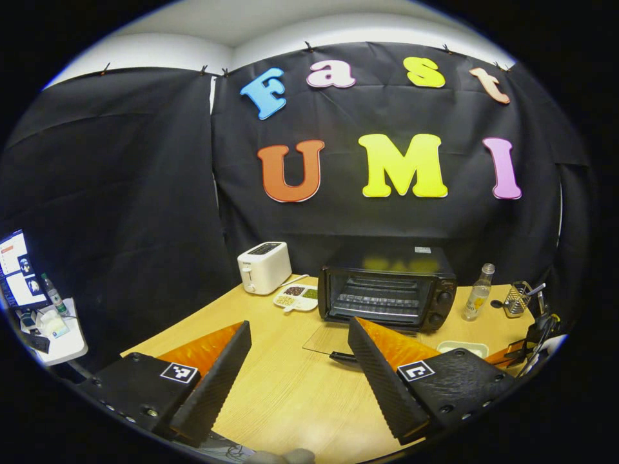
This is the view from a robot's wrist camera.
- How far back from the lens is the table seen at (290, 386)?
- About 0.298 meters
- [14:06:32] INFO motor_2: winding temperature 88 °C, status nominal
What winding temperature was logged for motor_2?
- 88 °C
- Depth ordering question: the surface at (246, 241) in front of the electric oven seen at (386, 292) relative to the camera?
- No
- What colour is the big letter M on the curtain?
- The letter M is yellow.
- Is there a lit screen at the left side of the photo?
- Yes, a lit screen is visible at the left side.
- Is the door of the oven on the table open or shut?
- The oven door is shut.
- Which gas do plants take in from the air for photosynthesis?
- Plants take in carbon dioxide for photosynthesis.
